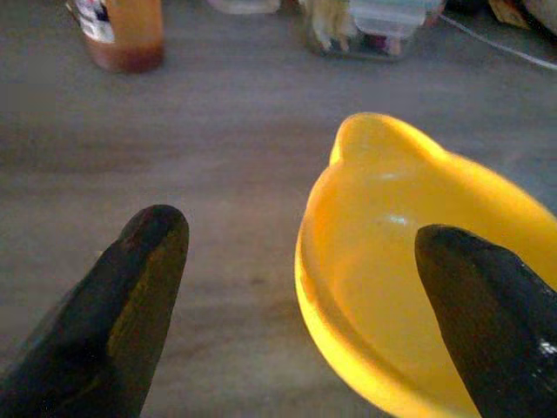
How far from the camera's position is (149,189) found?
7.19 inches

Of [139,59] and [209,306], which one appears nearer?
[209,306]

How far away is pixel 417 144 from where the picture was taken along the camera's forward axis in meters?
0.161

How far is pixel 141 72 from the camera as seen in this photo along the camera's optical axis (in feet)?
0.775

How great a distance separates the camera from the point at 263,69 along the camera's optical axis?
10.48 inches

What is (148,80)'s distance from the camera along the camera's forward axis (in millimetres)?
237

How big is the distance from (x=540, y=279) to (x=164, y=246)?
78 millimetres

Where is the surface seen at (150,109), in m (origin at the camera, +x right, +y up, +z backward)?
(-0.081, 0.060, -0.220)

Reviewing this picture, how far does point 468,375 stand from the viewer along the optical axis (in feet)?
0.244

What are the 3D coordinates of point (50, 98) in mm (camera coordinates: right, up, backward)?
(-140, 65, -213)

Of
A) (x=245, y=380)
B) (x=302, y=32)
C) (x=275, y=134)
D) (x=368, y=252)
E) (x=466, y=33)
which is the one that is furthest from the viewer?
(x=466, y=33)

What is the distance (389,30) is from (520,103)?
0.128m

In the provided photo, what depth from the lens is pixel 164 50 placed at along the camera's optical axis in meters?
0.262

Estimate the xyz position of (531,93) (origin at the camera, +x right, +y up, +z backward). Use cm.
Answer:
(21.6, 9.6, -30.1)

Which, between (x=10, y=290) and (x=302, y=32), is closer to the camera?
(x=10, y=290)

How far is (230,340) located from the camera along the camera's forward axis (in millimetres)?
141

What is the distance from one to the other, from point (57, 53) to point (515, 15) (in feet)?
1.570

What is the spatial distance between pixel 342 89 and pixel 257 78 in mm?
64

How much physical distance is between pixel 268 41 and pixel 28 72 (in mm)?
173

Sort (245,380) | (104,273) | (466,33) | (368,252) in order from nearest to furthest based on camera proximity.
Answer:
(104,273)
(245,380)
(368,252)
(466,33)

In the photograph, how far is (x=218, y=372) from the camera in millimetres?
133

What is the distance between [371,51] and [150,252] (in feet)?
0.925

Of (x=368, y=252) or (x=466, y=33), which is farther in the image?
(x=466, y=33)
